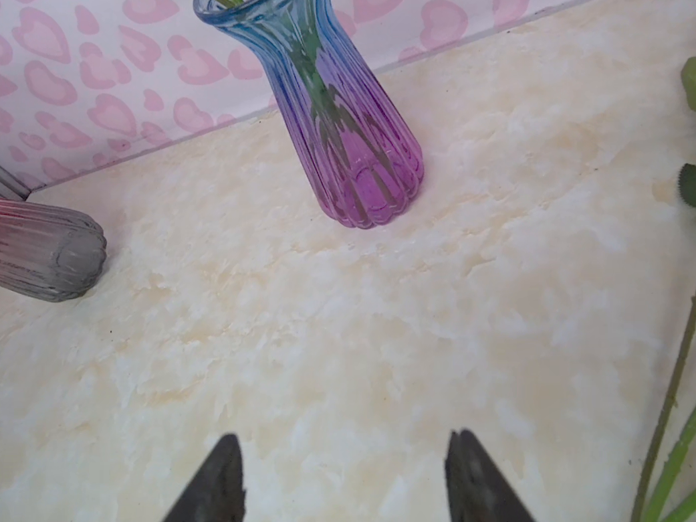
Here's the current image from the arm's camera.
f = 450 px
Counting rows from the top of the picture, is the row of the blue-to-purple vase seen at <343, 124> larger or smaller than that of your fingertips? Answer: smaller
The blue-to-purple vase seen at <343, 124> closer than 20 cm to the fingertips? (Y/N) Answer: N
